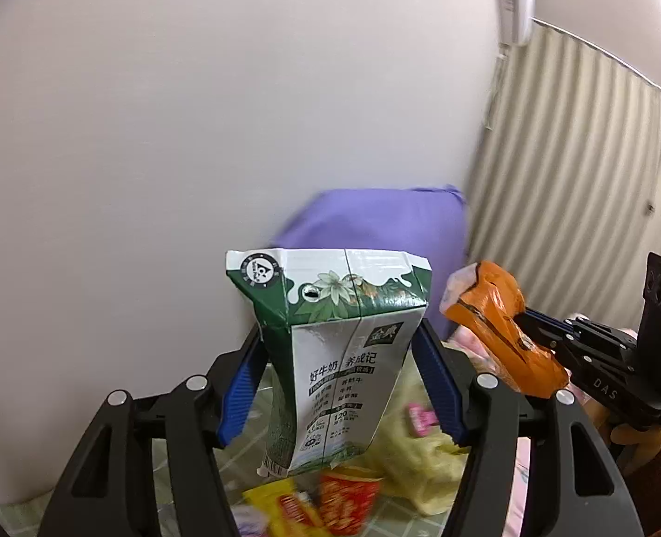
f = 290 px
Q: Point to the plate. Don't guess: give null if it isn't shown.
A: null
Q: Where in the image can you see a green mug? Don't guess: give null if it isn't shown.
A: null
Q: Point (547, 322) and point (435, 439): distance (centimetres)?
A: 20.7 cm.
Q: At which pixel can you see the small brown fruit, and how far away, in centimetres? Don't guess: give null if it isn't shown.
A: null
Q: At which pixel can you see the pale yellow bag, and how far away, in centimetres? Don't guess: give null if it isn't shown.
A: (417, 468), 26.7 cm
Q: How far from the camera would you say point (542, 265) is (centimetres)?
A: 176.7 cm.
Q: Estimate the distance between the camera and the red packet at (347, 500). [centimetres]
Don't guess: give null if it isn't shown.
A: 23.6 cm.
